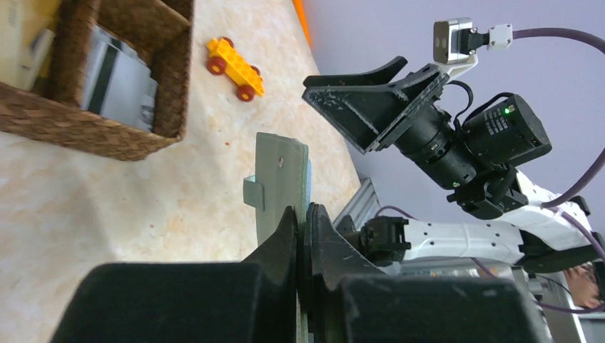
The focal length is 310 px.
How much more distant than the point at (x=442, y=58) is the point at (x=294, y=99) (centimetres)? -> 35.2 cm.
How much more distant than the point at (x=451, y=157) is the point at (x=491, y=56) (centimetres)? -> 33.8 cm.
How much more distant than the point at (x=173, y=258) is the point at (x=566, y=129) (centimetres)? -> 30.7 cm.
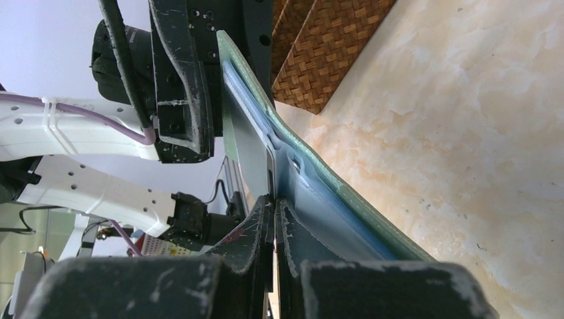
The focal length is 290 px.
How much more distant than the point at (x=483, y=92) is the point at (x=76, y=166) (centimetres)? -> 20.8 cm.
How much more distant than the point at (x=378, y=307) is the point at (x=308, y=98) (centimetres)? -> 33.5 cm.
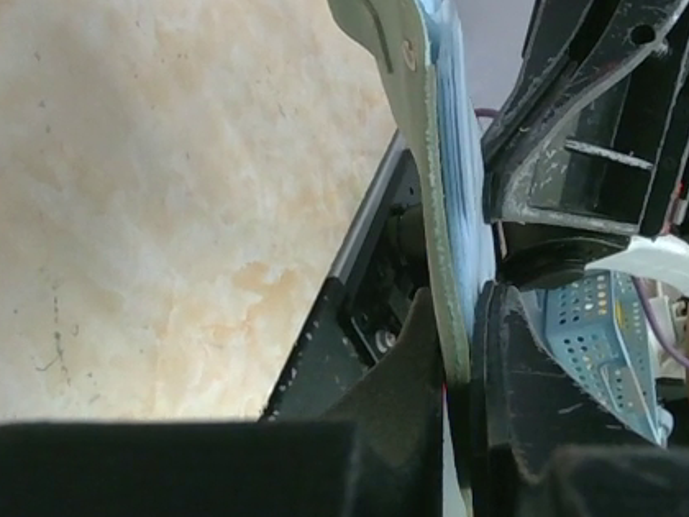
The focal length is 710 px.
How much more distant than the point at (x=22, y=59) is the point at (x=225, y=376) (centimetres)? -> 5.7 cm.
